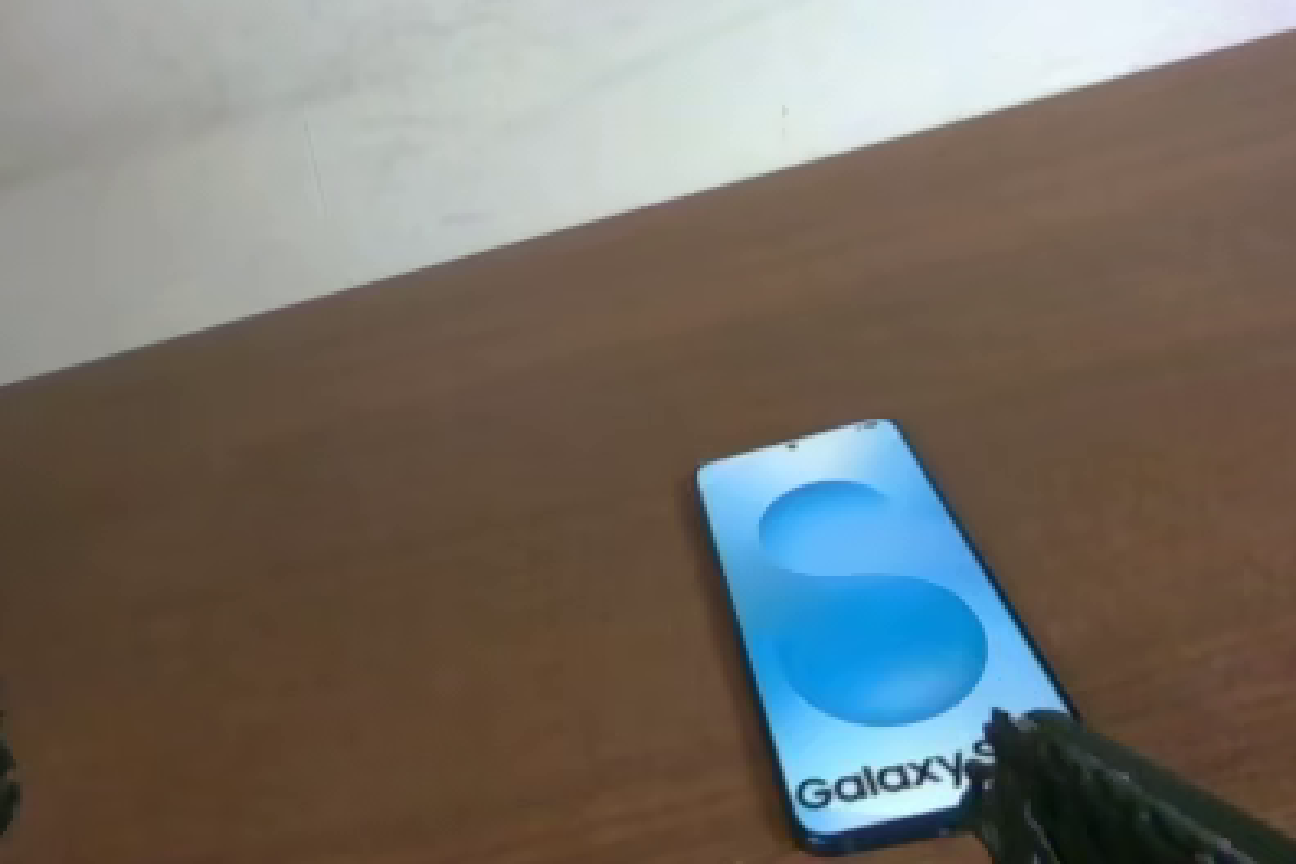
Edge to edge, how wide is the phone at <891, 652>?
7.3 cm

